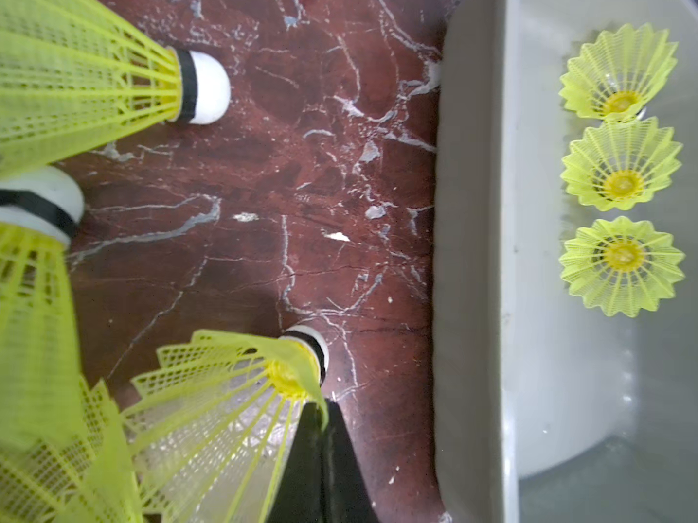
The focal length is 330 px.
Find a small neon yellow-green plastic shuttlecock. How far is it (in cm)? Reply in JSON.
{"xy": [620, 163], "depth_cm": 24.8}
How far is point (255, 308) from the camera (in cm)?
15.4
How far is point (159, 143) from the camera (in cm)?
13.9
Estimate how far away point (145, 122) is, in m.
0.116
